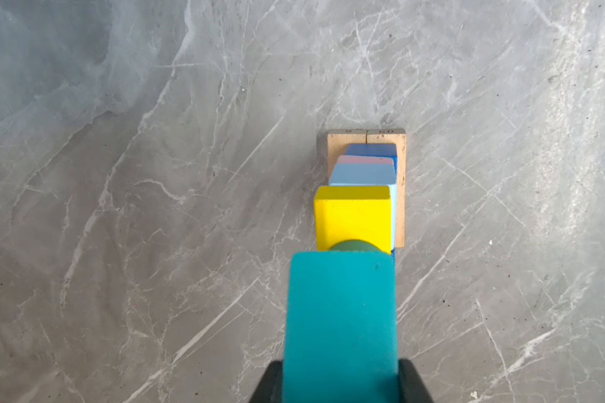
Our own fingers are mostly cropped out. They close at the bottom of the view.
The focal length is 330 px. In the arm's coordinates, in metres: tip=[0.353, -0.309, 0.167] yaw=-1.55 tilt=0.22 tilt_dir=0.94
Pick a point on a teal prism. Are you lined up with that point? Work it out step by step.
Teal prism: at (340, 335)
Where the gripper would land: (337, 382)
Gap right in the image ≈ 0.001 m
Gap up in the image ≈ 0.017 m
Image right, in the arm's axes = (cos(yaw), sin(yaw)) = (cos(-1.55), sin(-1.55)) = (0.021, -1.000)
Image up, in the arm's axes = (-sin(yaw), cos(yaw)) = (1.000, 0.021)
Move = gap right × image right + gap up × image up = 0.001 × (0.021, -1.000) + 0.017 × (1.000, 0.021) = (0.017, -0.001) m
Goal = tip + move = (0.353, -0.309) + (0.017, -0.001) = (0.370, -0.310) m
Length of the move = √(0.017² + (-0.001)²) = 0.017 m
Lined up (within 0.02 m)? 0.017 < 0.02, so yes
